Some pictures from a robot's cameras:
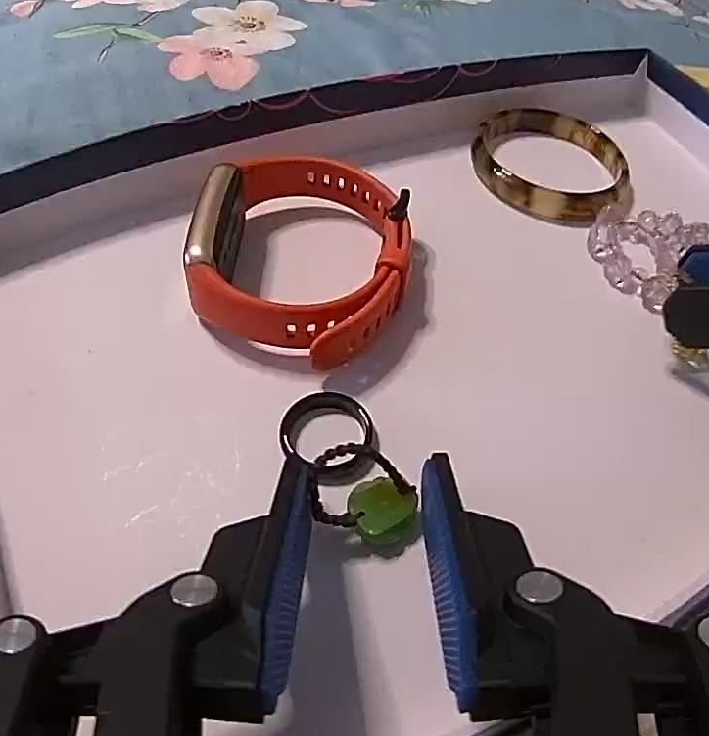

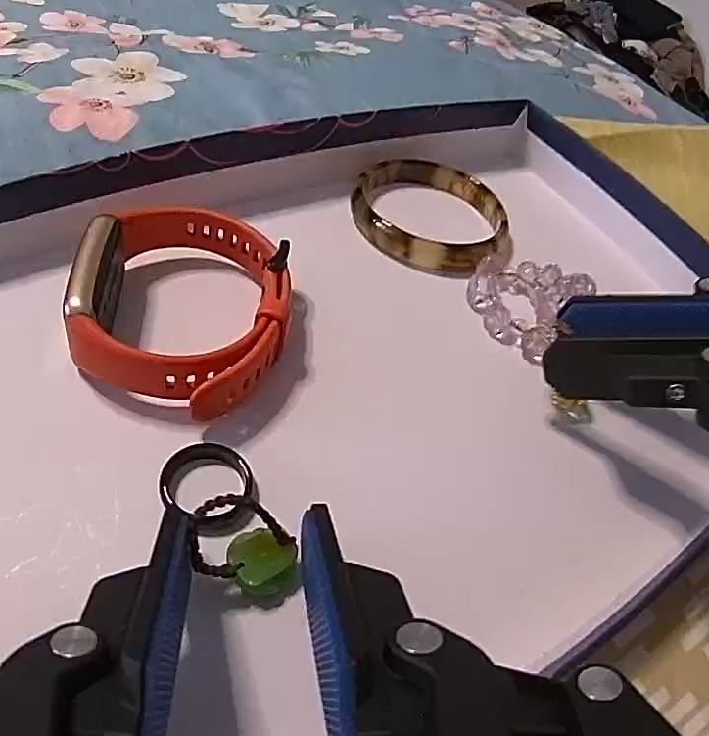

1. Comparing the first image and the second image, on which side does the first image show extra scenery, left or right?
left
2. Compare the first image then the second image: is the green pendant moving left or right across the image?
left
